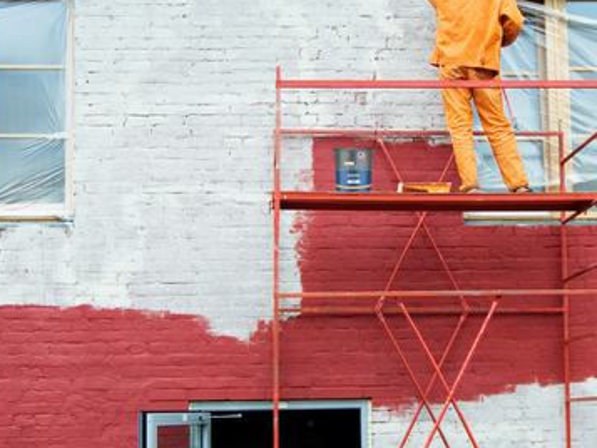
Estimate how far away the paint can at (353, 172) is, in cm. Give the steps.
Edge pixels: (353, 148), (353, 192)
Actual size ≈ 26.6 cm
Apparent size = 192 - 148 = 44 px
Focal length ≈ 950 px
Depth = focal length · actual size / apparent size = 950 · 26.6 / 44 = 574.3 cm
